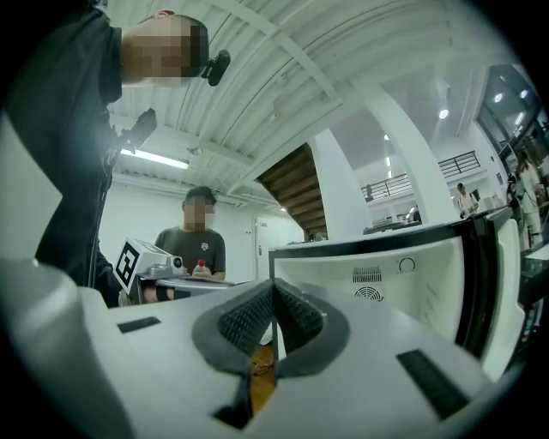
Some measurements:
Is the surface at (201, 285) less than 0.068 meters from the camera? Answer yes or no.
No.
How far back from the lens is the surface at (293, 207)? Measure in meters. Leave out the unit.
3.09
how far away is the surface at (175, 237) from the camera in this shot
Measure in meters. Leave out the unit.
0.71
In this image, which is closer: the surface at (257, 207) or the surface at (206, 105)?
surface at (206, 105)
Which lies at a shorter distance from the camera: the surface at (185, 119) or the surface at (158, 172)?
surface at (185, 119)
